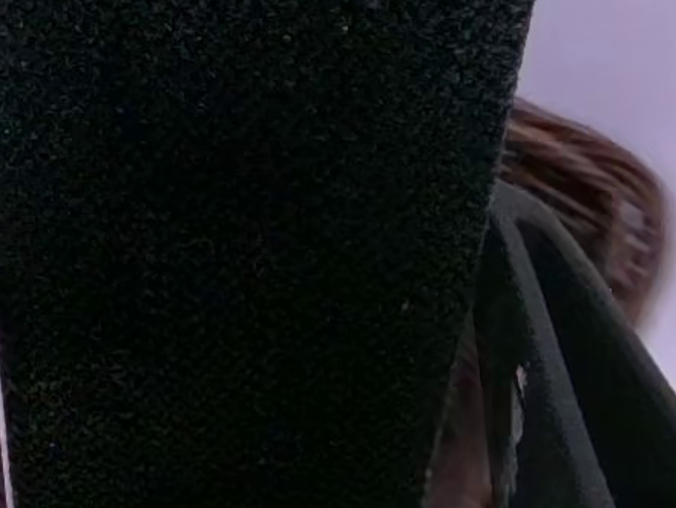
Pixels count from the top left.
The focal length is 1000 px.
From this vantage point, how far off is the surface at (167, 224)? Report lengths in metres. 0.104 metres
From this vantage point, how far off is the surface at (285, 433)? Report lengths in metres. 0.120 metres
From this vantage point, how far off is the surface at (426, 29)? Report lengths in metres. 0.097 metres
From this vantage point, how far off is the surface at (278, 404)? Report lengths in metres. 0.117 metres
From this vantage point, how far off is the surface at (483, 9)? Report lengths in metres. 0.098 metres
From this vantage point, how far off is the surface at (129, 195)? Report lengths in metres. 0.101 metres
